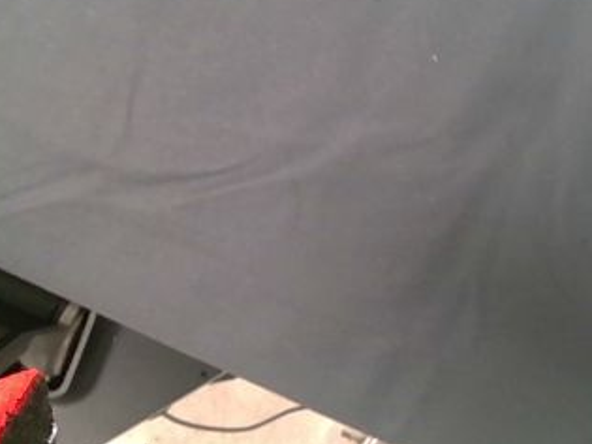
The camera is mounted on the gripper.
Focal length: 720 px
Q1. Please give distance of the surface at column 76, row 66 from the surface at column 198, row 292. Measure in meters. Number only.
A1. 0.108

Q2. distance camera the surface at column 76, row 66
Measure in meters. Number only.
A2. 0.287

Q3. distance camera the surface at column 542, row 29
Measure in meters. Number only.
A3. 0.275

